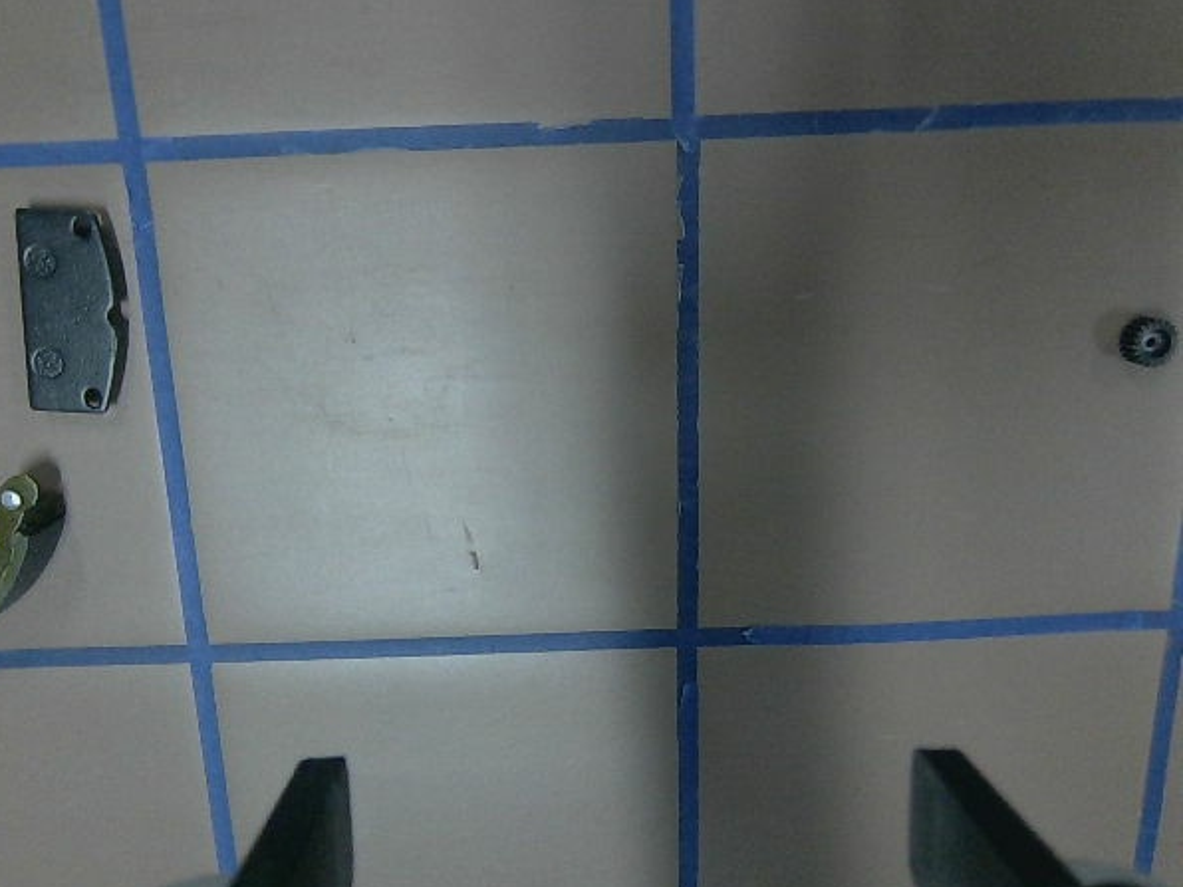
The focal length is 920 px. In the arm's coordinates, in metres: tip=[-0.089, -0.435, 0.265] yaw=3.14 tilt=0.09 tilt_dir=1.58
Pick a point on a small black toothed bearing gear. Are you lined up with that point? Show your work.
Small black toothed bearing gear: pixel (1150, 338)
Spot straight below the gripper: (582, 447)
Error right in the image ≈ 0.256 m
Error up in the image ≈ 0.045 m
Image right, in the arm's axes = (cos(yaw), sin(yaw)) = (cos(3.14), sin(3.14)) = (-1.000, 0.002)
Image up, in the arm's axes = (-sin(yaw), cos(yaw)) = (-0.002, -1.000)
Move = error right × image right + error up × image up = 0.256 × (-1.000, 0.002) + 0.045 × (-0.002, -1.000) = (-0.256, -0.044) m
Target = tip + move = (-0.089, -0.435) + (-0.256, -0.044) = (-0.345, -0.479) m
Length of the move = √((-0.256)² + (-0.044)²) = 0.260 m
Lined up (within 0.02 m)? 0.260 ≥ 0.02, so no
